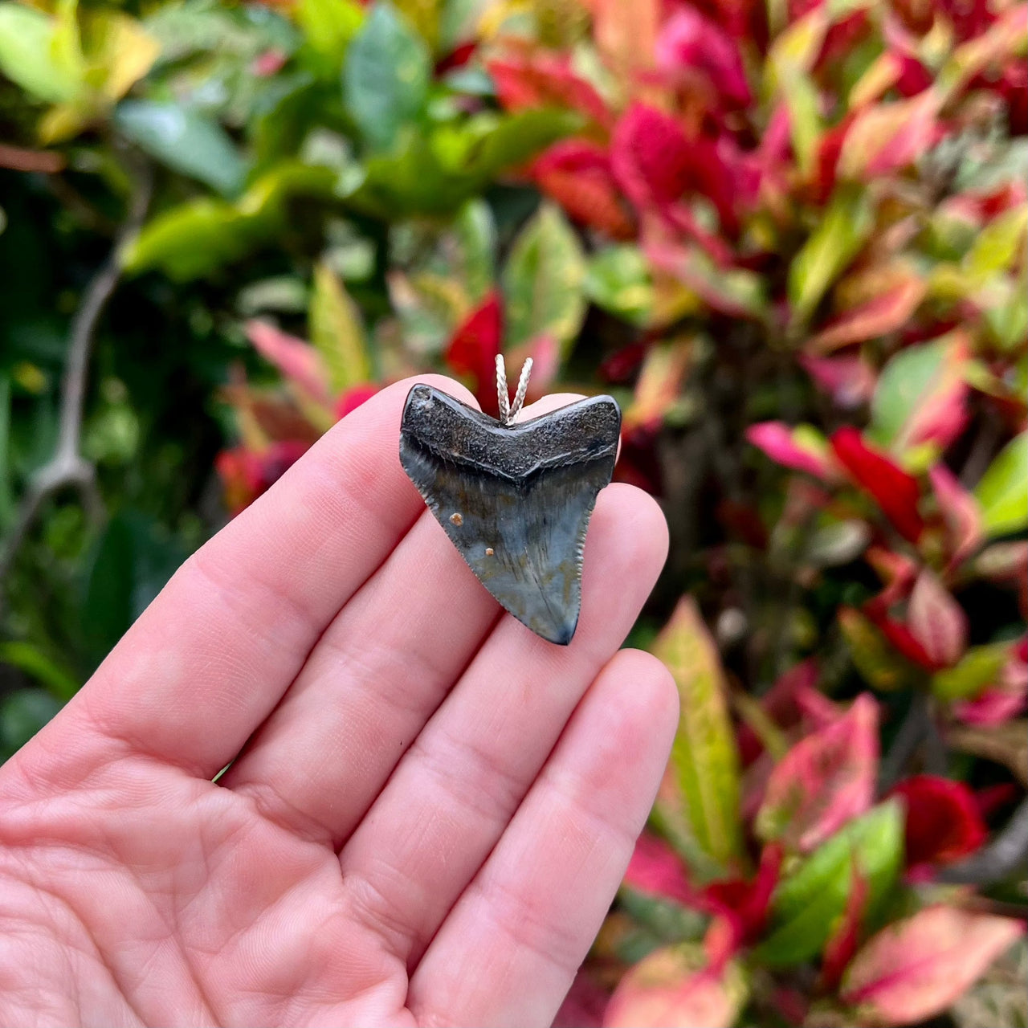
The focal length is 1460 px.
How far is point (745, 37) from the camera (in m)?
0.615
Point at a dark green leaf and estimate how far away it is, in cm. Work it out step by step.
Position in the image: (183, 142)
Opposite edges: (118, 105), (245, 177)
Size in the image = √((245 - 118)² + (177 - 105)²) = 146 px
Real size ≈ 6.2 cm
Depth = focal length × real size / size in the image = 1460 × 6.2 / 146 = 62.0 cm
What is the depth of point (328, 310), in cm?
56.5
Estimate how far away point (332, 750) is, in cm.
50.2
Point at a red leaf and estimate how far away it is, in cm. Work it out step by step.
Position in the image: (822, 779)
Opposite edges: (779, 837), (876, 705)
Size in the image = √((876 - 779)² + (837 - 705)²) = 164 px
Real size ≈ 5.9 cm
Depth = focal length × real size / size in the image = 1460 × 5.9 / 164 = 52.5 cm
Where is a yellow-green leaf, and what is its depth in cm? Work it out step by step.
Position in the image: (702, 735)
Opposite edges: (683, 599), (723, 866)
Size in the image = √((723 - 683)² + (866 - 599)²) = 270 px
Real size ≈ 10.0 cm
Depth = focal length × real size / size in the image = 1460 × 10.0 / 270 = 54.1 cm
